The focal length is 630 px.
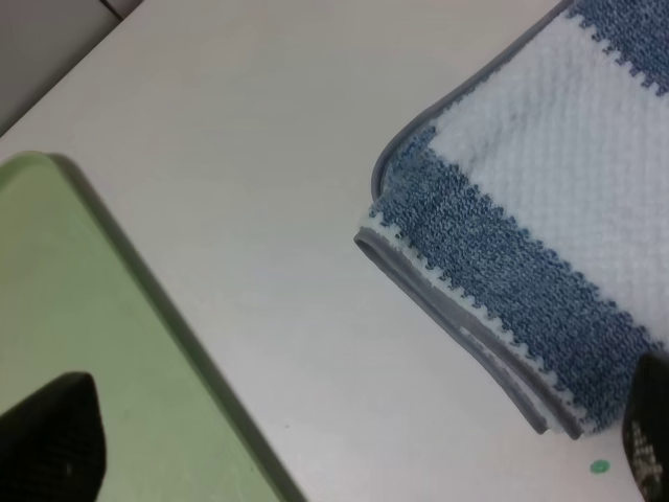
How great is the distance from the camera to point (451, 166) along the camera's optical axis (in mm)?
320

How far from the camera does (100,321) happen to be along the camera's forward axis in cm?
40.2

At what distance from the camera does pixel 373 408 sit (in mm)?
337

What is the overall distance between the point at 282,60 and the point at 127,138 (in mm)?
120

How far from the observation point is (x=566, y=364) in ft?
0.964

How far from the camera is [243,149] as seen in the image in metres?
0.404

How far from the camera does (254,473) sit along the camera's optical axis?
1.130 feet

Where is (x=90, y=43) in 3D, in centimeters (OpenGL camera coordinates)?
(-18.2, 15.5, -48.3)

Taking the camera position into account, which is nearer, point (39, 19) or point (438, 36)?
point (438, 36)

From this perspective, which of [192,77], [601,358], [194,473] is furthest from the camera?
[192,77]

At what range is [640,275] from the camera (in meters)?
0.299

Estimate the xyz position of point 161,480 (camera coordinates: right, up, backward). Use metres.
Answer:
(-0.096, -0.130, -0.360)

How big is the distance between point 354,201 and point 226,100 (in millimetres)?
118

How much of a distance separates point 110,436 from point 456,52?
303mm

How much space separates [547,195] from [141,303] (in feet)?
0.809

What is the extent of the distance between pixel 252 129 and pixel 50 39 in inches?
7.11

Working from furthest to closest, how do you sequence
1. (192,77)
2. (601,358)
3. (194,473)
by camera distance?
(192,77), (194,473), (601,358)

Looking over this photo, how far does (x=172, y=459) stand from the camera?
361mm

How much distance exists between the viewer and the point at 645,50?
1.037 ft

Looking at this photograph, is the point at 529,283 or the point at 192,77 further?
the point at 192,77

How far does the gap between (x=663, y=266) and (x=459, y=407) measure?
0.389 feet

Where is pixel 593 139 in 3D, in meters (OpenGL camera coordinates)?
(0.128, 0.054, -0.316)
